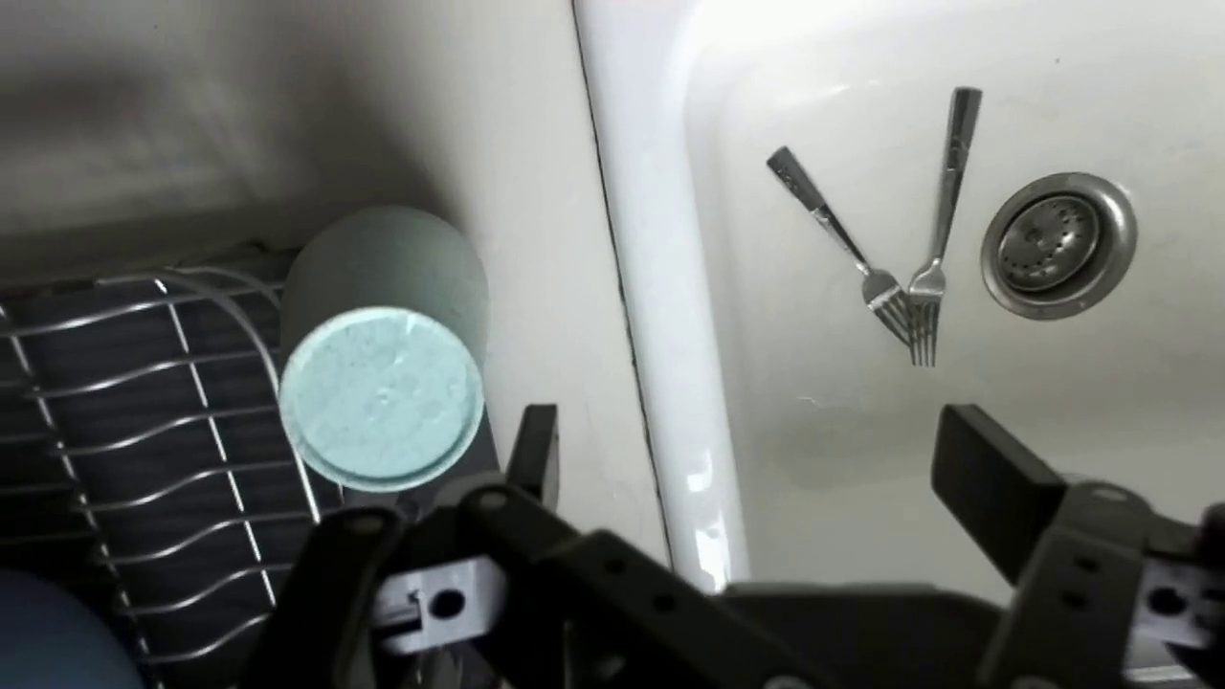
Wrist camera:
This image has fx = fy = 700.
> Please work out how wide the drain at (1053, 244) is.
roughly 11.3 centimeters
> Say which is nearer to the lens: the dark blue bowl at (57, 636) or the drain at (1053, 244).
the dark blue bowl
